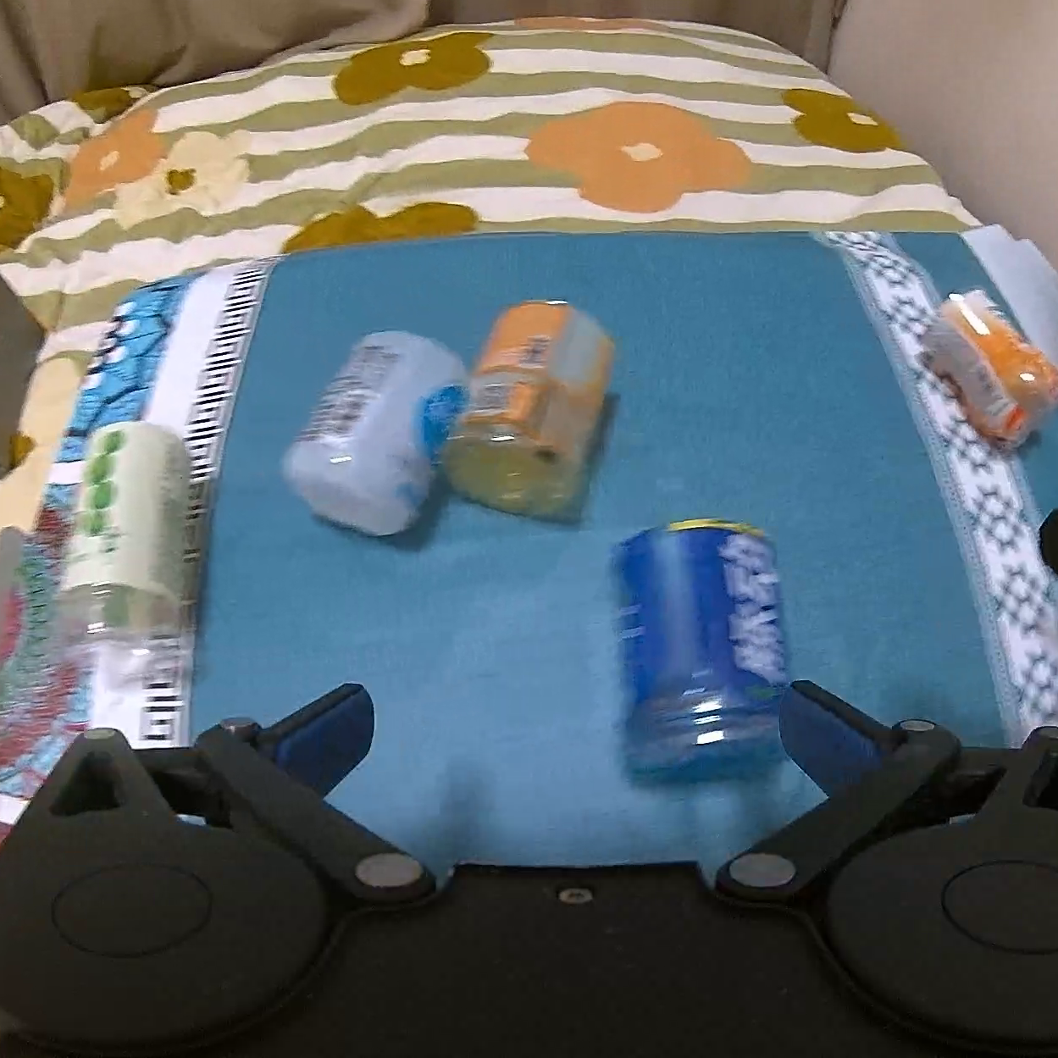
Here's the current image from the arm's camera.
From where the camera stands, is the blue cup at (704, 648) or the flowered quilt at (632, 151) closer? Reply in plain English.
The blue cup is in front.
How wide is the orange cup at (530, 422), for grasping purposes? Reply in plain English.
I'd say 5.8 centimeters.
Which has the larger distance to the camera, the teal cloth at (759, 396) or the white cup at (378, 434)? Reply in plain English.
The teal cloth is further.
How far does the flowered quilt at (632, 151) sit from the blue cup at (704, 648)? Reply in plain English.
It comes to 76.1 centimeters.
